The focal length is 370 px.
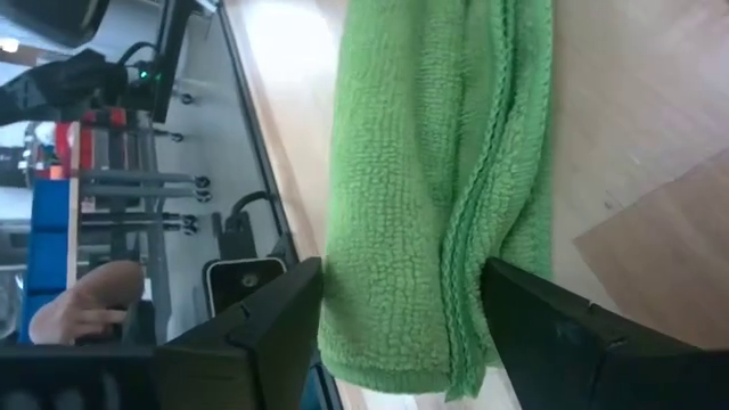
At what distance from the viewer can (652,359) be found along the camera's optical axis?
0.051 meters

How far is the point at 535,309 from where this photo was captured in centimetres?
7.7

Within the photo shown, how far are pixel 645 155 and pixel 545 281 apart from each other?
0.152 ft

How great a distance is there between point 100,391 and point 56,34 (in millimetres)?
225

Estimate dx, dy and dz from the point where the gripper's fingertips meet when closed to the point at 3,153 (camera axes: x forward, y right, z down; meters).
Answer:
(2.098, -2.201, -0.338)

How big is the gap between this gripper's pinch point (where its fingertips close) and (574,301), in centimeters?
4.7

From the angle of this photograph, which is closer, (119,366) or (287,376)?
(119,366)

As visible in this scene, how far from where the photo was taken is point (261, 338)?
2.37 inches

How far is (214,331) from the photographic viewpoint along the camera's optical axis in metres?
0.062

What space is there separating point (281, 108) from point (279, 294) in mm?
221

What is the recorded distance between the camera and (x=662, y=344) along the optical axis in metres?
0.059

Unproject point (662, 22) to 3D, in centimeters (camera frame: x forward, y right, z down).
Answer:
(9.2, 7.5, -4.7)

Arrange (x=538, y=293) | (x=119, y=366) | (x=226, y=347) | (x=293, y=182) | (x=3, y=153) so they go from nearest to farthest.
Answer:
1. (x=119, y=366)
2. (x=226, y=347)
3. (x=538, y=293)
4. (x=293, y=182)
5. (x=3, y=153)

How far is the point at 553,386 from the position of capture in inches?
2.81

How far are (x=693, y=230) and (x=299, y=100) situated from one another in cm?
22.1

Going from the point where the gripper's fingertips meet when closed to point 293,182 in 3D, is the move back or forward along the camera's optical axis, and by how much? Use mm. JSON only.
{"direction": "forward", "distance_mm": 152}

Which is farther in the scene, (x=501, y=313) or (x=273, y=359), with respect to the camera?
(x=501, y=313)

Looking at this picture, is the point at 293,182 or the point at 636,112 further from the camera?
the point at 293,182

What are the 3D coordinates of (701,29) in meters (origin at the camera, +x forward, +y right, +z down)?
(0.087, 0.080, -0.042)

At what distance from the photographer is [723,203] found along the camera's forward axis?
85 millimetres

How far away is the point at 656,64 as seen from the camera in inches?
3.68

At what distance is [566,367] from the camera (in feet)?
0.220

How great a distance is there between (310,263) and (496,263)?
0.162 ft

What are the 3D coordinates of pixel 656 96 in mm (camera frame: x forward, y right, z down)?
(94, 75, -28)

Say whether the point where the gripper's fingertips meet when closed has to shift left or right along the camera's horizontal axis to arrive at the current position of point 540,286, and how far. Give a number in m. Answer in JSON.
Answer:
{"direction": "right", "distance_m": 0.029}

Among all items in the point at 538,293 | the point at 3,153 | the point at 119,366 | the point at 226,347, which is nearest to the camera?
the point at 119,366

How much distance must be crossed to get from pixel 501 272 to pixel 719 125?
0.200ft
